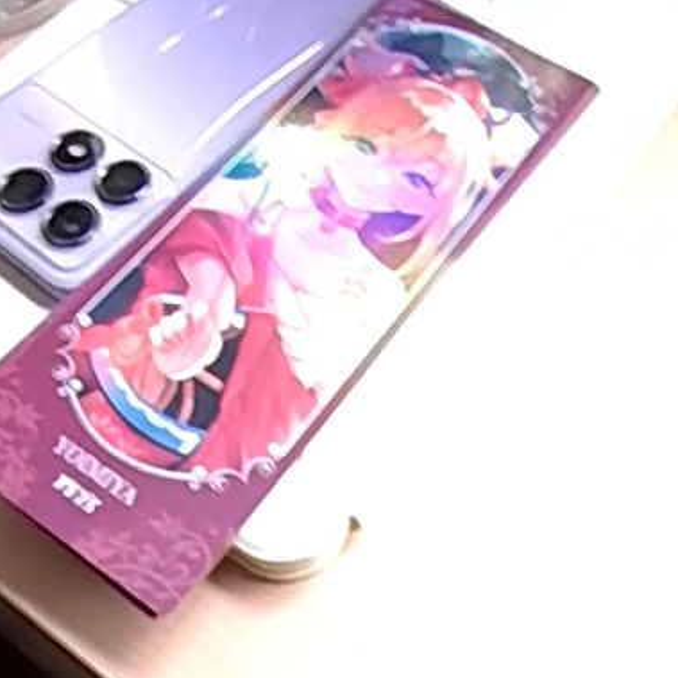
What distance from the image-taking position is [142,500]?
23.0 cm

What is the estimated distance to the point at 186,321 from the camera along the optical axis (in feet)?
0.838

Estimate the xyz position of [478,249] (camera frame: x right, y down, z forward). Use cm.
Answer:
(3.7, -2.4, 27.4)

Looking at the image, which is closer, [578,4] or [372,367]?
[372,367]

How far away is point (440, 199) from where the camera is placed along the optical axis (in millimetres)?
278

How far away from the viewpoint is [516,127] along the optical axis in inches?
11.48

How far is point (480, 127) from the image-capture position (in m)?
0.293

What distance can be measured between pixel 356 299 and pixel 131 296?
5.7 centimetres

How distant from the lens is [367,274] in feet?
0.873

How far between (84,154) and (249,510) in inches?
4.56

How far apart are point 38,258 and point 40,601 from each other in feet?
0.287

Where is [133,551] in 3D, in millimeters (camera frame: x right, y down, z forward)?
(-45, 47, 222)

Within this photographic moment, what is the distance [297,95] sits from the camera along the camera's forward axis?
29.7cm

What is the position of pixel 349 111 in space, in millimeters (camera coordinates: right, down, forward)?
(3, -65, 293)

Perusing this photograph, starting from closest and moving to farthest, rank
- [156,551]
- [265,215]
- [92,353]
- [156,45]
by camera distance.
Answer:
1. [156,551]
2. [92,353]
3. [265,215]
4. [156,45]

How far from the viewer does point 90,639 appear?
9.21 inches

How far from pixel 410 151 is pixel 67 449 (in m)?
0.125

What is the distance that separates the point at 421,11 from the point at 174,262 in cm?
11.6

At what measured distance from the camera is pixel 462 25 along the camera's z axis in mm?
315

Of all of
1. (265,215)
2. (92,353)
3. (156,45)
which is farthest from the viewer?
(156,45)

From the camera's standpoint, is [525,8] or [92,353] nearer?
[92,353]

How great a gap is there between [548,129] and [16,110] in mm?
155

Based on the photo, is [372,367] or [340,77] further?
[340,77]
